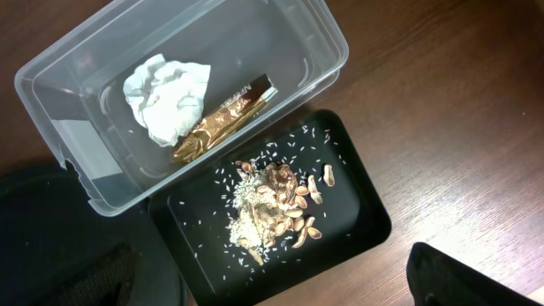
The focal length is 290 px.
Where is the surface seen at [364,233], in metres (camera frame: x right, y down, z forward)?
(0.127, 0.111, 0.397)

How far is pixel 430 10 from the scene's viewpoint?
1.267 ft

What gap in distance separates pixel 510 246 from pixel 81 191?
0.602m

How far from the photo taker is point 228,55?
15.37 inches

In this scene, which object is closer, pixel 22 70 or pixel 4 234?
pixel 22 70

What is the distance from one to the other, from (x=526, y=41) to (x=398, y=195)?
26.8 cm

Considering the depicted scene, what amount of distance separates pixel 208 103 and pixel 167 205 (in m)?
0.153

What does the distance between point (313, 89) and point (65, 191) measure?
0.378m

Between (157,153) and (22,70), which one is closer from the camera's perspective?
(22,70)

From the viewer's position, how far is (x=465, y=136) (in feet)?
1.283

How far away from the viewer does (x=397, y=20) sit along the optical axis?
1.271 ft

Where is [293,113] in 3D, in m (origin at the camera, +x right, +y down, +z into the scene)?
(0.029, -0.054, 0.393)

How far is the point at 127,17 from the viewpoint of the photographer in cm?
31.5

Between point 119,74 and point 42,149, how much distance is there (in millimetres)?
158

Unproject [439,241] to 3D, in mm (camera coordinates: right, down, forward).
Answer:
(232, 122, 397)

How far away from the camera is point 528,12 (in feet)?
1.259

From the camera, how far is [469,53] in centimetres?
38.7

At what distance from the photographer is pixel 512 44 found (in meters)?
0.385

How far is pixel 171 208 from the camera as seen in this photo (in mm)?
401

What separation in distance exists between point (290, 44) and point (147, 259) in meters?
0.361
